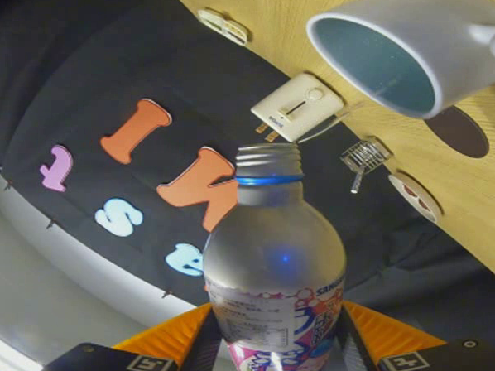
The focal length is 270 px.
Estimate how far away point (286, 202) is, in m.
0.10
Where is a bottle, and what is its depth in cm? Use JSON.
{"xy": [276, 260], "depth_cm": 9.5}
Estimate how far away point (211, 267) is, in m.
0.10
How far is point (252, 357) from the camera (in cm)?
11.1
